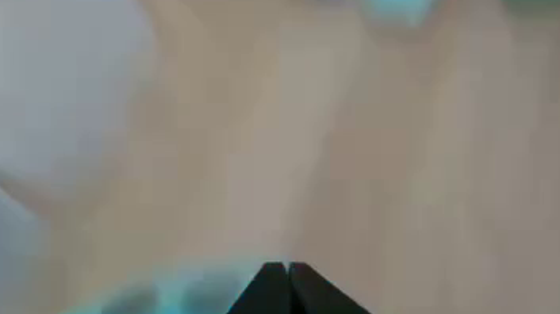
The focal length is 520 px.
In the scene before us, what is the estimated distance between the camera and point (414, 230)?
0.701 feet

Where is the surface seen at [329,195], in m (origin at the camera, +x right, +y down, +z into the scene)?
(0.021, 0.017, 0.226)

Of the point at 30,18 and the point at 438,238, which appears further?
the point at 30,18

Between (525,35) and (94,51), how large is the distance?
206 mm

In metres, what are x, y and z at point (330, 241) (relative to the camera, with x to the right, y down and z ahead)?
(0.021, 0.036, 0.219)

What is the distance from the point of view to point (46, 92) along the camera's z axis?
266mm

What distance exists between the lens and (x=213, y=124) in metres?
0.248

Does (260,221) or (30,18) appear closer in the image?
(260,221)

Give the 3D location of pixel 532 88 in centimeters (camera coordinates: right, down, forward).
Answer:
(10.2, -2.8, 22.1)

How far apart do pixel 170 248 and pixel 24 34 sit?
15.4cm

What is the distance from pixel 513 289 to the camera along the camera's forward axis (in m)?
0.198

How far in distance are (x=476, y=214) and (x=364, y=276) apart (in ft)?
0.166

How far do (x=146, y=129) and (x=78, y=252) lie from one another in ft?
0.226

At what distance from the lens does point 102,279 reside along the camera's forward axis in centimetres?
23.1

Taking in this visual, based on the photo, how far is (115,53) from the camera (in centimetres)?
26.9

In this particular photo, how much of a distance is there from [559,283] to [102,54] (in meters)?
0.233

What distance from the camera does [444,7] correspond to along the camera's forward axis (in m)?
0.244

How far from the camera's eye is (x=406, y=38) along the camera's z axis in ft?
0.799

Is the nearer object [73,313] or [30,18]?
[73,313]

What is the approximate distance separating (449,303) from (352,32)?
0.129 meters

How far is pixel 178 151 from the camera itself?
0.247 m
